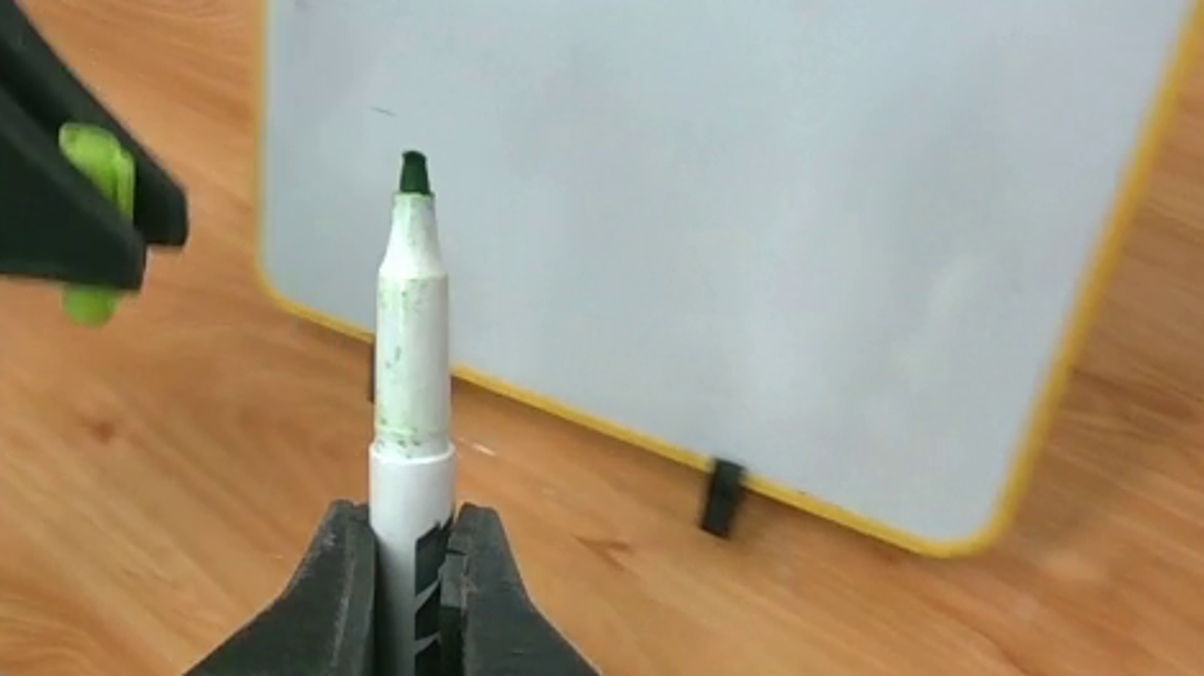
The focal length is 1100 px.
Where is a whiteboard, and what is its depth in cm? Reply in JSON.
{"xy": [762, 24], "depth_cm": 36.9}
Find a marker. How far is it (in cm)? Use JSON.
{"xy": [413, 446], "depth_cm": 12.2}
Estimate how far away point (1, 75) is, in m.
0.220
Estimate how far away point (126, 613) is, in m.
0.496
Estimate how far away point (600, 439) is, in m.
0.488
